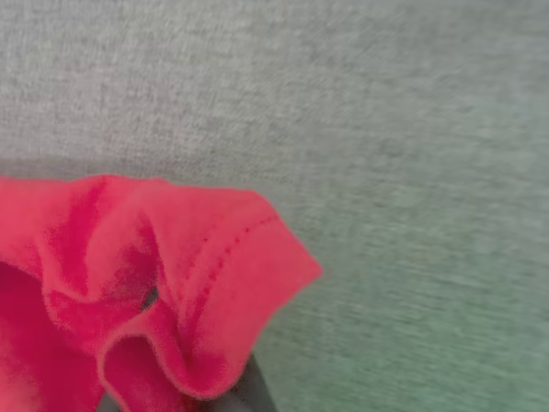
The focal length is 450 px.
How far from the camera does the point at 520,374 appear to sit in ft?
0.359

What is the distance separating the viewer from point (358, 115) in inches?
4.49

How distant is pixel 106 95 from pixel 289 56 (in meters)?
0.052

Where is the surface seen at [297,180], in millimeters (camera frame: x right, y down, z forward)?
(5, -6, 116)

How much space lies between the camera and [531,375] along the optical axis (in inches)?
4.30

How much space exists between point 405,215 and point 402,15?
0.046m

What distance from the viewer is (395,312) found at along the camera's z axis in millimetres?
113

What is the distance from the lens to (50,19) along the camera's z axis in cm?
12.7

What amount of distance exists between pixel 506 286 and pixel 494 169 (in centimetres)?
2.6

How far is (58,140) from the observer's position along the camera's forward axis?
12.6cm

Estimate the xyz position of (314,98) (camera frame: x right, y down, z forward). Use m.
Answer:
(0.009, -0.026, 0.116)

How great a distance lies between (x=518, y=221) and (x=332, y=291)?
4.2cm

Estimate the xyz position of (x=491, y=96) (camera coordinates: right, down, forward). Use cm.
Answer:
(4.6, -2.4, 11.1)

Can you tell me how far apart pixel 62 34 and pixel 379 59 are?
0.089m

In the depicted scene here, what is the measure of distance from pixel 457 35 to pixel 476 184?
34 mm

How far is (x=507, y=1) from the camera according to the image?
111 millimetres

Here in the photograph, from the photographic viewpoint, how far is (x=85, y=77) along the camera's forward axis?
0.409ft

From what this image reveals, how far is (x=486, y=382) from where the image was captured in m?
0.111
